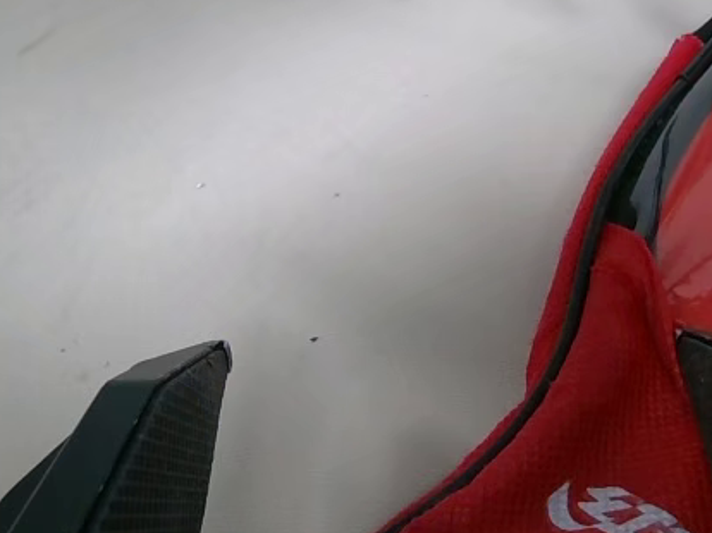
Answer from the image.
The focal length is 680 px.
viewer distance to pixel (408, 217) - 154 millimetres
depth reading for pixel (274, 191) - 168 millimetres
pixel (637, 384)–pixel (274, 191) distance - 97 millimetres
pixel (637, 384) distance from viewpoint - 106 millimetres
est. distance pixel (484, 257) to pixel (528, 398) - 37 millimetres
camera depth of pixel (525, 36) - 176 millimetres
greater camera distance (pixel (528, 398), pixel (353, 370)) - pixel (353, 370)
